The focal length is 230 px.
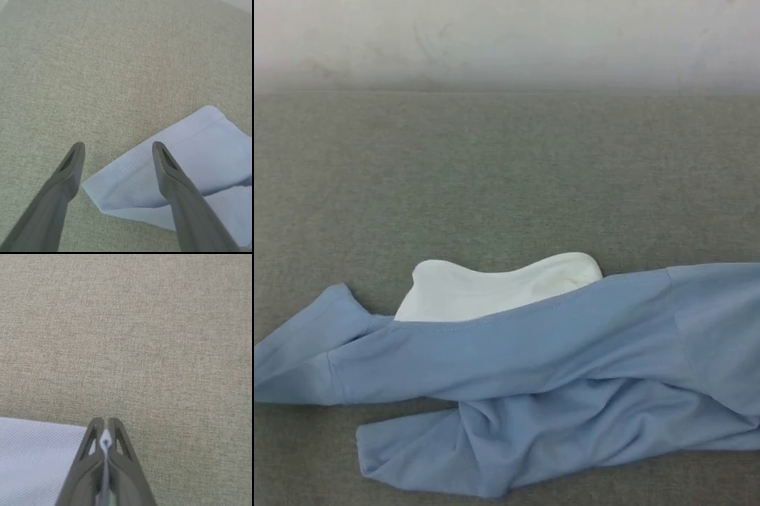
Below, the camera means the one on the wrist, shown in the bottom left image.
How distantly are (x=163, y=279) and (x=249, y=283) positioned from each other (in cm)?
7.4

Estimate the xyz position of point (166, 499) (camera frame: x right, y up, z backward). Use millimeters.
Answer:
(26, -78, -149)

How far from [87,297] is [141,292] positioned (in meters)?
0.050

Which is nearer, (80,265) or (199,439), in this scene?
(199,439)

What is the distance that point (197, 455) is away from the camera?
15.9cm

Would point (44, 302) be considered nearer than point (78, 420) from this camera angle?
No

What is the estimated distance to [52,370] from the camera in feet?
0.618

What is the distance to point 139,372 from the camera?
18.4cm

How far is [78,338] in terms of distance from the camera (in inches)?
7.85

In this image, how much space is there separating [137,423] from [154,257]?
0.167 meters

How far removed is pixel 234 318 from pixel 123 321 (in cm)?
9.1

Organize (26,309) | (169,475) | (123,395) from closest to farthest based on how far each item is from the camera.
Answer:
(169,475), (123,395), (26,309)

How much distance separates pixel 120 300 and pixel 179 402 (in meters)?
0.107

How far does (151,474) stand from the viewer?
0.155 meters

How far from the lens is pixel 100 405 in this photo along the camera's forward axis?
0.175 metres

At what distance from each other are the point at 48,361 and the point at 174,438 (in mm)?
117

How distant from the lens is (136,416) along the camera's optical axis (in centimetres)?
17.0

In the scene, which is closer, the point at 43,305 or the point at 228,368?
the point at 228,368

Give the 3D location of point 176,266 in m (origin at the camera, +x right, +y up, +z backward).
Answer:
(0.047, 0.106, -0.229)

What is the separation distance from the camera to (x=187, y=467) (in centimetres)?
15.6

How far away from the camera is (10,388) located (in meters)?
0.184

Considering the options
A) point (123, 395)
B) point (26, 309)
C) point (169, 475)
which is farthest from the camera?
point (26, 309)

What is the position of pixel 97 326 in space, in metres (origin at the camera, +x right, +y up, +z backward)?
(-0.025, 0.047, -0.204)
